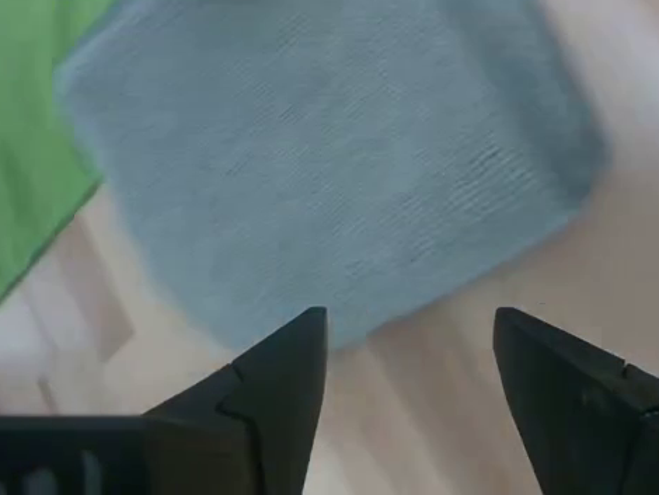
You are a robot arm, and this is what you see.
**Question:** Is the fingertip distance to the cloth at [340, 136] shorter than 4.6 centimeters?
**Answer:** no

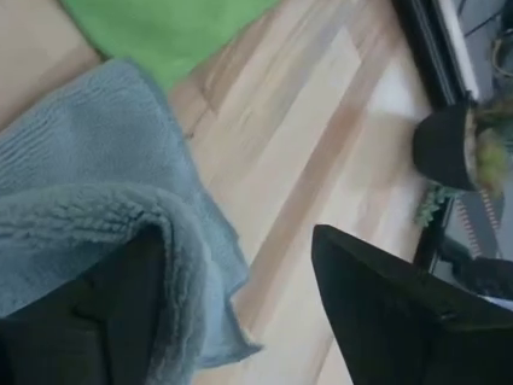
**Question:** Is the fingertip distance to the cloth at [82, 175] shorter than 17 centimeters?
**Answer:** yes

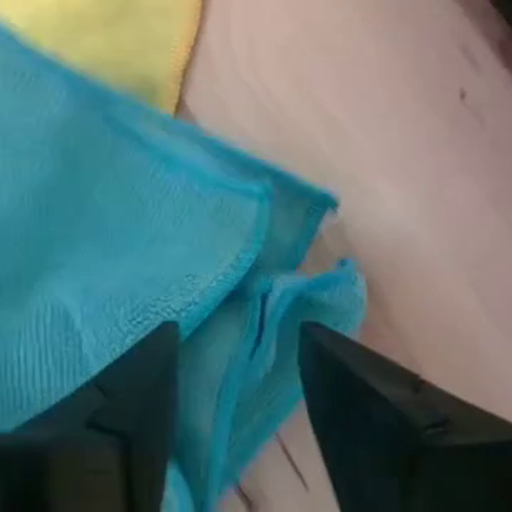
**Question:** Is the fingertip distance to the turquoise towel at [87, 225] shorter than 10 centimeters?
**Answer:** yes

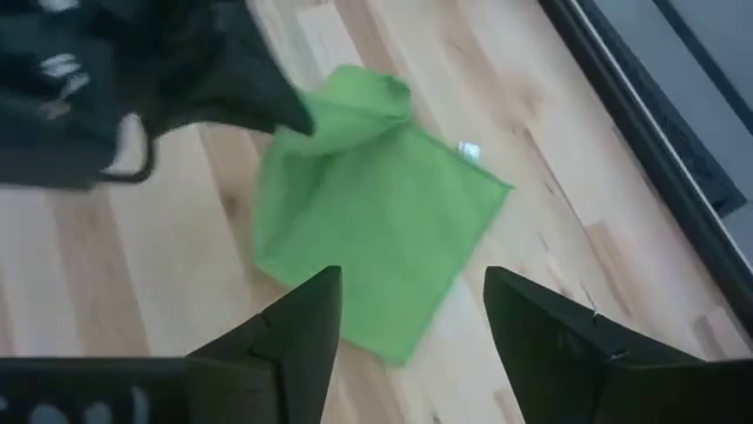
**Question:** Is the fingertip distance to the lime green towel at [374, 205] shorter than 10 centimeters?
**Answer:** no

